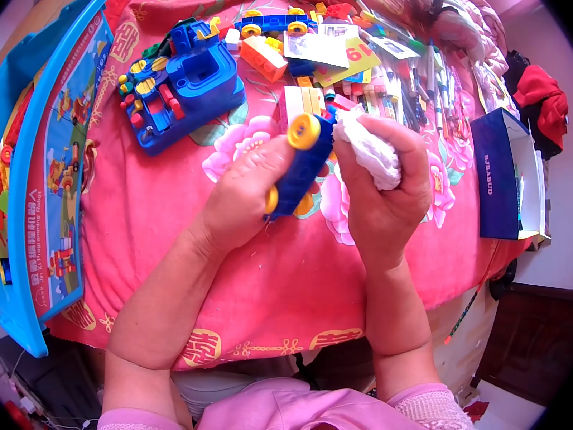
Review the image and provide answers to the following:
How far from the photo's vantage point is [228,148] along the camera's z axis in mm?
226

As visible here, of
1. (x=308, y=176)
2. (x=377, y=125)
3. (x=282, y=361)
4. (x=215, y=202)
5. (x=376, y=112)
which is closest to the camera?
(x=377, y=125)

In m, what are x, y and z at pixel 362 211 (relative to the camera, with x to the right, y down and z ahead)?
(0.052, -0.002, 0.145)

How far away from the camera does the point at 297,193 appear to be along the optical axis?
19.7 cm

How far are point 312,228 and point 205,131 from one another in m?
0.16

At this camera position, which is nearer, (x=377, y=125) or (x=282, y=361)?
(x=377, y=125)

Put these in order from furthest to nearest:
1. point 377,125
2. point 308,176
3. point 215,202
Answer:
point 308,176 → point 215,202 → point 377,125

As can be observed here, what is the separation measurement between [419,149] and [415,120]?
20.3 cm

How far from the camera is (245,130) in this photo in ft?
0.76

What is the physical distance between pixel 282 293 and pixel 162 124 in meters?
0.22

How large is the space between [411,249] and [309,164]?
0.19 m

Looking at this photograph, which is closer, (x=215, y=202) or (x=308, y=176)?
(x=215, y=202)

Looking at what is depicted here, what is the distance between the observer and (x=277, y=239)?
224 mm

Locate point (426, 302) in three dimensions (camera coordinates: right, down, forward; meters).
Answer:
(0.223, 0.139, 0.277)

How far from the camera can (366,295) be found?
0.24 metres

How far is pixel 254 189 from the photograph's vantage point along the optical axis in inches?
6.17

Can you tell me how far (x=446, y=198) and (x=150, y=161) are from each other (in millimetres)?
420

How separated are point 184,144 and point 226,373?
479mm

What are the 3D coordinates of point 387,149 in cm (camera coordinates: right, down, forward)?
(6.2, -3.9, 12.0)

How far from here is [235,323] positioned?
0.22 meters

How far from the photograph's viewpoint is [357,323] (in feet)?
0.82

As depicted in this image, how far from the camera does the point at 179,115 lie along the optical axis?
0.19 meters
